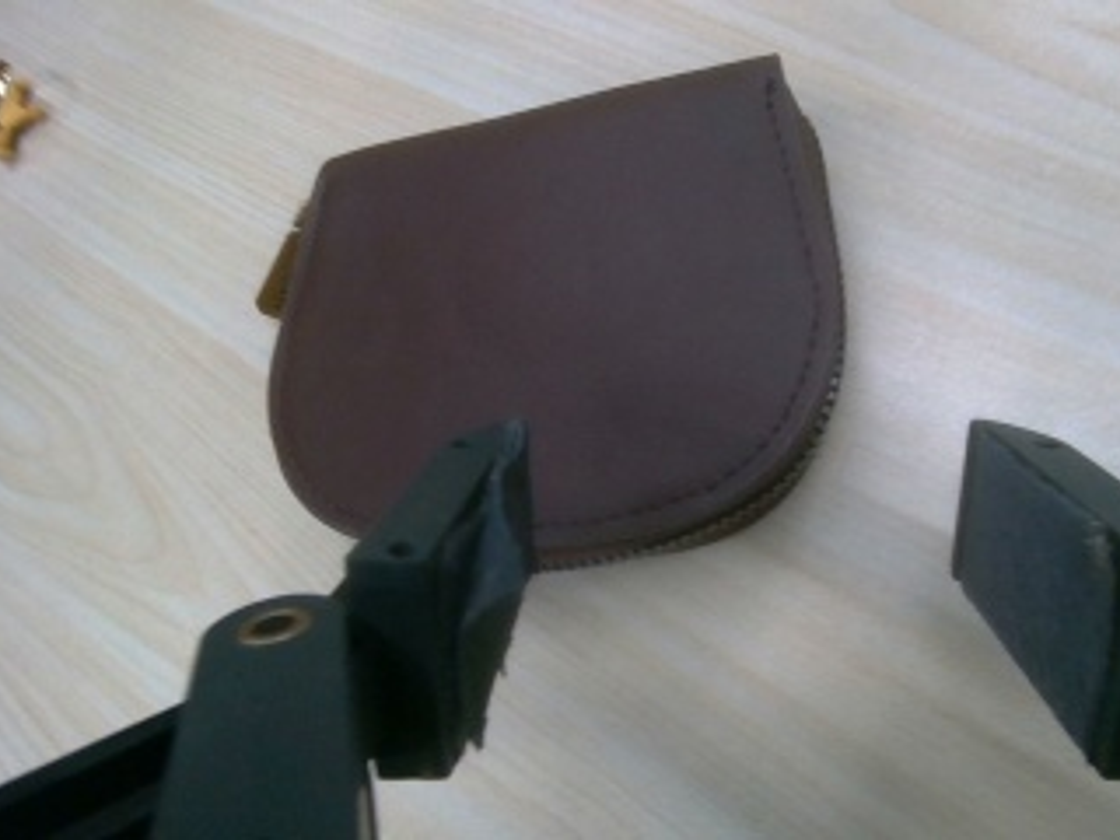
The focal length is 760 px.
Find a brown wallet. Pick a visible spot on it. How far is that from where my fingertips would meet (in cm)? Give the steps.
Where the fingertips would meet: at (734, 463), depth ≈ 11.2 cm
Brown wallet: at (558, 267), depth ≈ 14.4 cm
Ahead = object depth − fingertip depth = 14.4 − 11.2 = 3.2 cm
Right of the fingertips ≈ -3.1 cm
Down from the fingertips ≈ -3.5 cm
Straight-line distance = √(ahead² + right² + down²) = √(3.2² + (-3.1)² + (-3.5)²) = 5.7 cm
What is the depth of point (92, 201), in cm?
21.6
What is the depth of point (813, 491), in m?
0.138
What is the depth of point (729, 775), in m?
0.130
